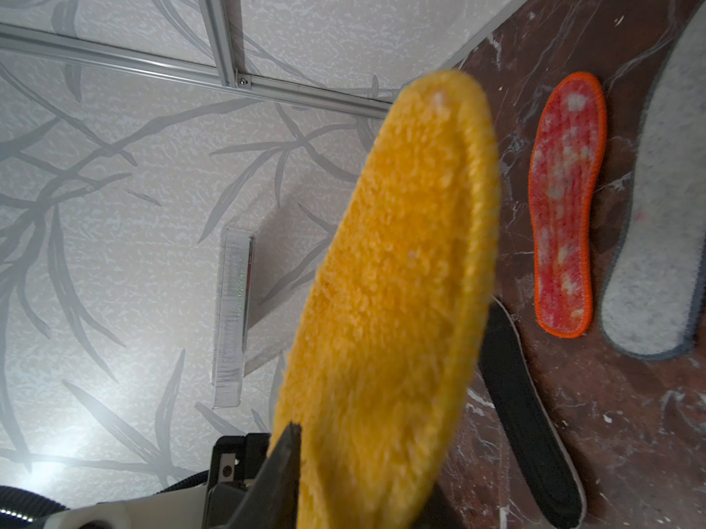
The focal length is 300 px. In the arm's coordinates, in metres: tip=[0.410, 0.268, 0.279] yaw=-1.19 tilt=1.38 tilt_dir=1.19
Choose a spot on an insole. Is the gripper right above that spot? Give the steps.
Insole: at (570, 142)
Where the gripper would land: right of the picture
Gap right in the picture ~ -0.082 m
Gap up in the picture ~ 0.216 m
Picture right, in the arm's axes = (cos(yaw), sin(yaw)) = (cos(-1.19), sin(-1.19)) = (0.372, -0.928)
Picture up, in the arm's axes = (-sin(yaw), cos(yaw)) = (0.928, 0.372)
Move = gap right * picture right + gap up * picture up = -0.082 * (0.372, -0.928) + 0.216 * (0.928, 0.372) = (0.170, 0.156) m
New position = tip + move = (0.410, 0.268) + (0.170, 0.156) = (0.580, 0.424) m
Distance to move = sqrt(0.170**2 + 0.156**2) = 0.231 m
Lined up (within 0.02 m)? 0.231 >= 0.02, so no
